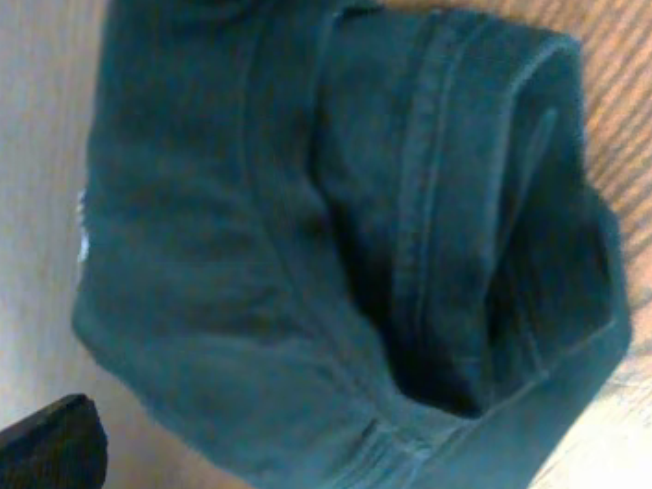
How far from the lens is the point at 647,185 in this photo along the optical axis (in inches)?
4.84

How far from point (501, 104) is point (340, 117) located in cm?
3.5

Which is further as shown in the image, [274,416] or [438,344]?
[274,416]

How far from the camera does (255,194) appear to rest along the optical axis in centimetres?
14.5

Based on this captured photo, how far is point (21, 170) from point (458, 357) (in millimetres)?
209

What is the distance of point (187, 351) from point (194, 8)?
0.315 ft

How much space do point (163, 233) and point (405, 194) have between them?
0.249ft

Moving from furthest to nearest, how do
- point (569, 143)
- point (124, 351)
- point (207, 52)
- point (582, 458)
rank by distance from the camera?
1. point (124, 351)
2. point (582, 458)
3. point (207, 52)
4. point (569, 143)

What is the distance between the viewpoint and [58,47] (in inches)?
8.36

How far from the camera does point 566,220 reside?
12.1 centimetres

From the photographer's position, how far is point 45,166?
246 mm

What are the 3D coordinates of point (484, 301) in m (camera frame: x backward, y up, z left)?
(-0.123, -0.012, -0.033)

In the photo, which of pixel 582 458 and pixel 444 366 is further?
pixel 582 458

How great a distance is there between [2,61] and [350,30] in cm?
16.9

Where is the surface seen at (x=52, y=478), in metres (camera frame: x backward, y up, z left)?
(-0.088, -0.032, 0.037)

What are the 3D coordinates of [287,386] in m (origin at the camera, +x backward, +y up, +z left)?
(-0.166, -0.038, 0.010)

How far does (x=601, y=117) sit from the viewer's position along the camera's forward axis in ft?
0.401

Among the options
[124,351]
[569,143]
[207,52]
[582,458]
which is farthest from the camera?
[124,351]

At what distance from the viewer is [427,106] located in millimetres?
116

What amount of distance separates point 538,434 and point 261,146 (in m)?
0.102

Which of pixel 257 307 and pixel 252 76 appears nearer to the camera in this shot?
pixel 252 76

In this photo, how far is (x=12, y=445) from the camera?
0.081m

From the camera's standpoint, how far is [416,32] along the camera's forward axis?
0.117 meters
